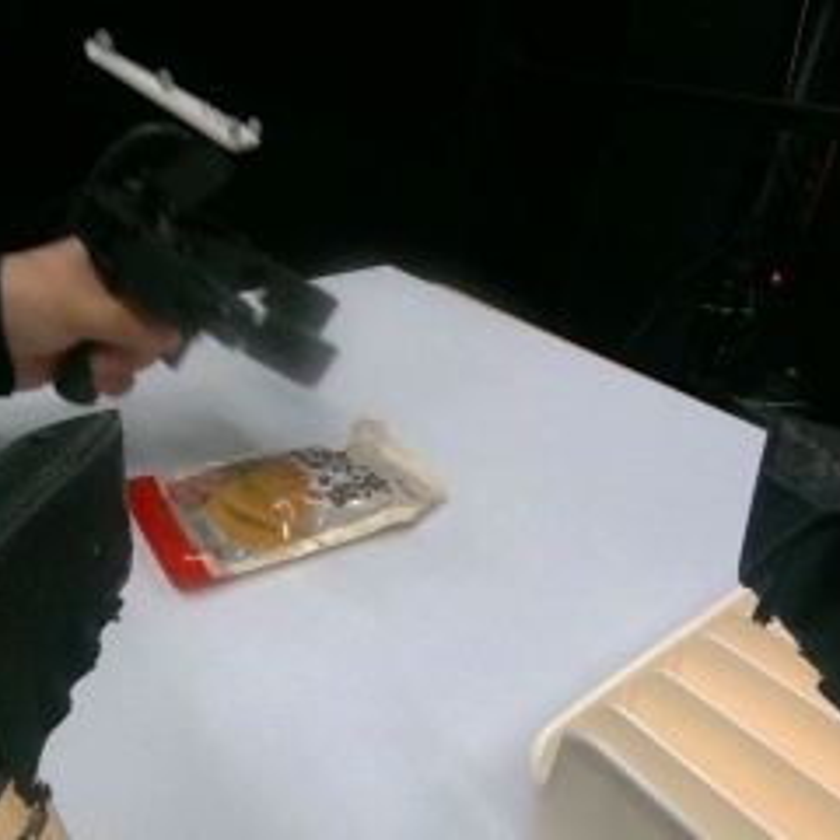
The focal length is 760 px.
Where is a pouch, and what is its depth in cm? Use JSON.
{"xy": [295, 502], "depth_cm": 39.1}
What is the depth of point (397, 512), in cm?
40.4
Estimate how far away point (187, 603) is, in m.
0.35
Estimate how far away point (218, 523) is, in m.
0.38
